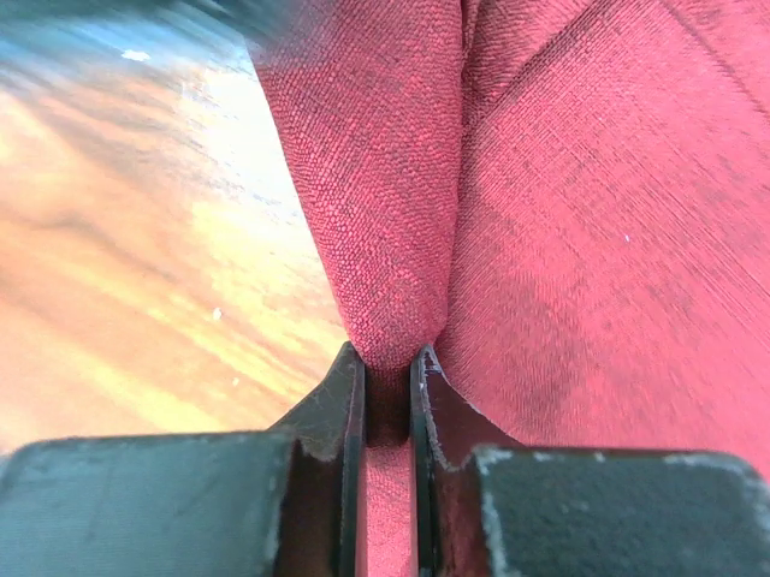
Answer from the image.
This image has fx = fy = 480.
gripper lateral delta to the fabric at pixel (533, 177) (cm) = 4.0 right
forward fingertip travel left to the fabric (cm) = 2.9
